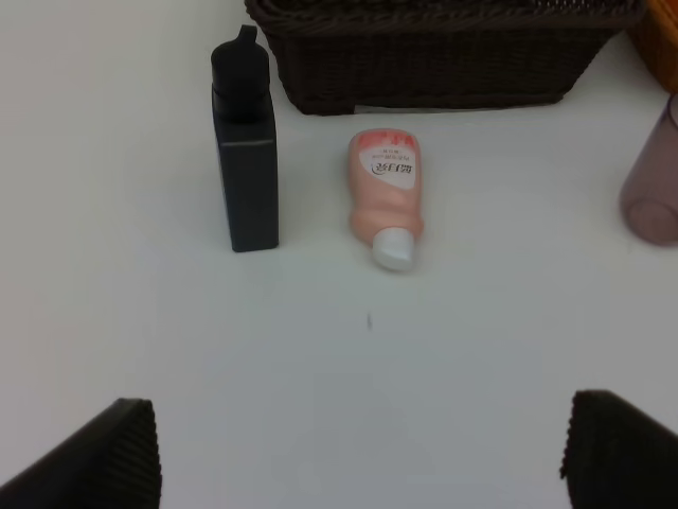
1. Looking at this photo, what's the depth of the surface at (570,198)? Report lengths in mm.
497 mm
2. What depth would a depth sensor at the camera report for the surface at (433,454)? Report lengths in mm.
374 mm
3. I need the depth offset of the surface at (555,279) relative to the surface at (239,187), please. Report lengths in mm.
63 mm
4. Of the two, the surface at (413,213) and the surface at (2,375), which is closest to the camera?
the surface at (2,375)
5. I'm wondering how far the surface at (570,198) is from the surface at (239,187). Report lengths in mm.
260 mm
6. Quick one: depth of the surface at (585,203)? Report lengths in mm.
495 mm
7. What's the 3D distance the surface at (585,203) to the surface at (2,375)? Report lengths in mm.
417 mm
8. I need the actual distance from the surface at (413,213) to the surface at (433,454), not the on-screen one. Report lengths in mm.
160 mm
